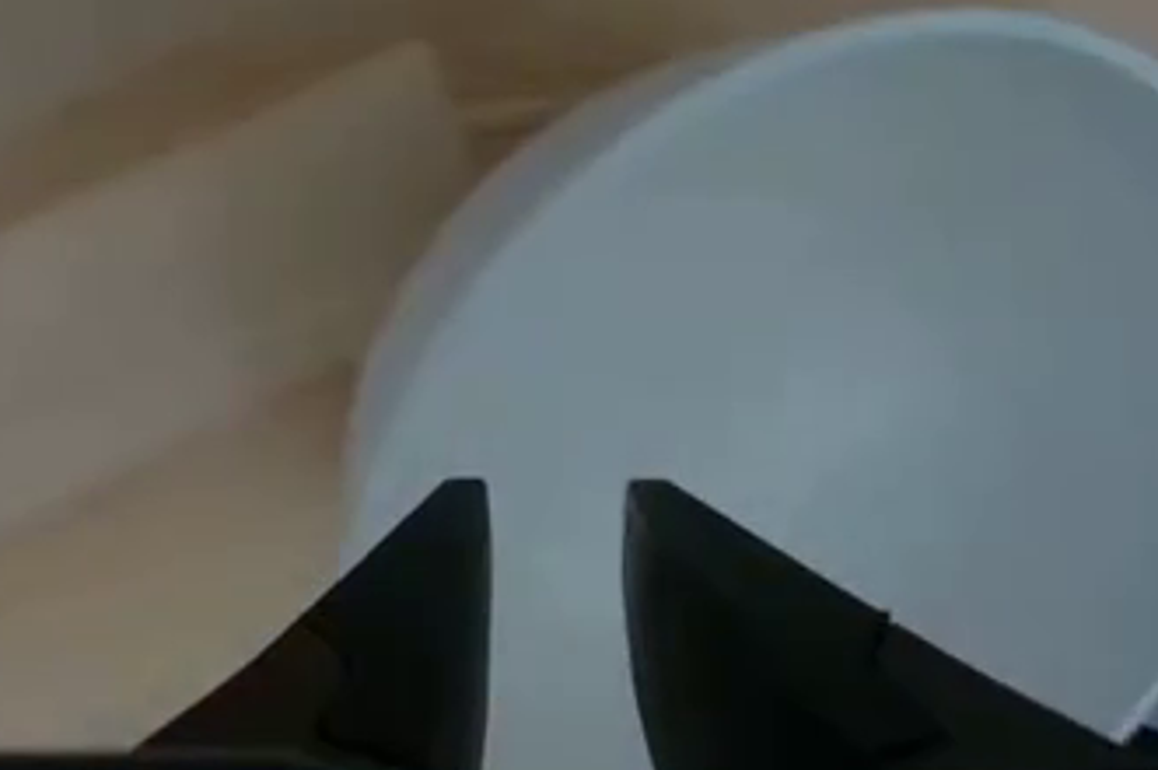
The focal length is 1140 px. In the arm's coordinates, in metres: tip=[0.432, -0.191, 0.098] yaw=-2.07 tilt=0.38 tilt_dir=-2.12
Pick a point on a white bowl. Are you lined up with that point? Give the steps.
White bowl: at (865, 285)
Spot straight below the gripper: (434, 401)
Error right in the picture ≈ 0.099 m
Error up in the picture ≈ -0.008 m (measured in the arm's xy plane; from this camera angle, the point appears above the landing spot)
Picture right, in the arm's axes = (cos(yaw), sin(yaw)) = (cos(-2.07), sin(-2.07)) = (-0.479, -0.878)
Picture up, in the arm's axes = (-sin(yaw), cos(yaw)) = (0.878, -0.479)
Move = error right × picture right + error up × picture up = 0.099 × (-0.479, -0.878) + (-0.008) × (0.878, -0.479) = (-0.054, -0.083) m
Goal = tip + move = (0.432, -0.191) + (-0.054, -0.083) = (0.378, -0.274) m
Length of the move = √((-0.054)² + (-0.083)²) = 0.099 m
Lined up (within 0.02 m)? 0.099 ≥ 0.02, so no
